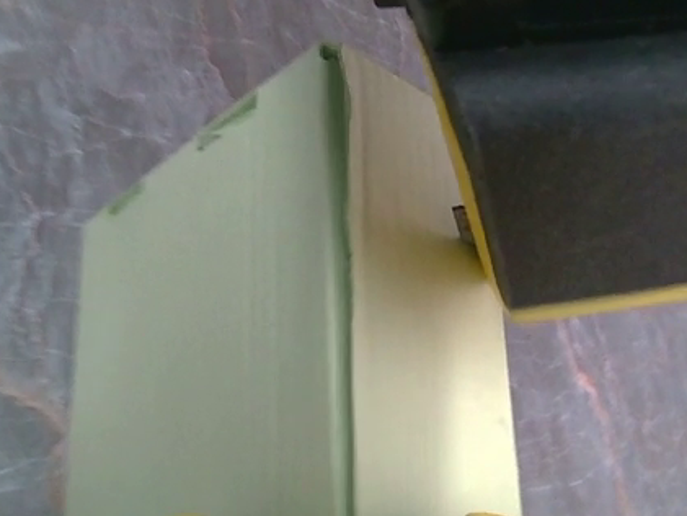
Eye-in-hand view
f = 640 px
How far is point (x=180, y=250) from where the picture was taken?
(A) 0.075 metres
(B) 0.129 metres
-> B
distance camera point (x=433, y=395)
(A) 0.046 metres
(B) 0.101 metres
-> B
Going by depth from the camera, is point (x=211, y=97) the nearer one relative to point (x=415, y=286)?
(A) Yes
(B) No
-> B
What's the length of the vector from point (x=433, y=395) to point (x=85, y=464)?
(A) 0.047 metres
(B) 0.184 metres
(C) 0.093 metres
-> C
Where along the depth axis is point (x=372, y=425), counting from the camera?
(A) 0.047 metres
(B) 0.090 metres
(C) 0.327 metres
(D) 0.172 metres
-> B
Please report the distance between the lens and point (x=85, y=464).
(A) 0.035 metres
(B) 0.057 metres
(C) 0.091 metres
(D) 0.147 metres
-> D
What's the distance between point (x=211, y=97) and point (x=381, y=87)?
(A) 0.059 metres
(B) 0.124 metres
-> B
